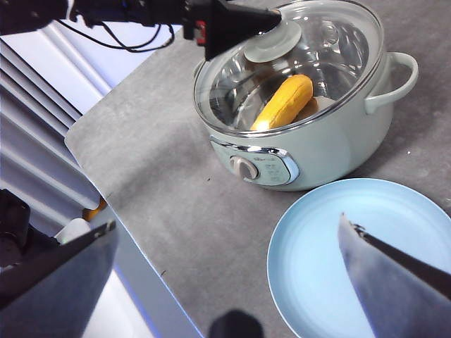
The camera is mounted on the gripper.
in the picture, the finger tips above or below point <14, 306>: above
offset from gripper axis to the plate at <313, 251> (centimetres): right: 9.8, down: 15.6
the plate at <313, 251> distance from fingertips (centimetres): 27.2
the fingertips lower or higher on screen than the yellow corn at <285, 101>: lower
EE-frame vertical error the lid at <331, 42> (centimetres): up: 7.4
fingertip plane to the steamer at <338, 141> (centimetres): 22.0
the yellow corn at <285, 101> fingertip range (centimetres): 33.0
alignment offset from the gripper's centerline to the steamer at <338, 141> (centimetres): right: 11.8, down: 2.6
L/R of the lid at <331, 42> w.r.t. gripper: right
